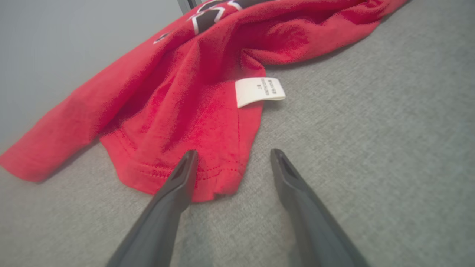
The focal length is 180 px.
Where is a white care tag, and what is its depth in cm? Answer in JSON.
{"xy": [258, 88], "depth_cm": 12.0}
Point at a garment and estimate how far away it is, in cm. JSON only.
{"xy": [177, 92], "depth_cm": 11.1}
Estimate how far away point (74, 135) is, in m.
0.133
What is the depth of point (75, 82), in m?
0.459
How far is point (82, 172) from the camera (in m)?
0.128
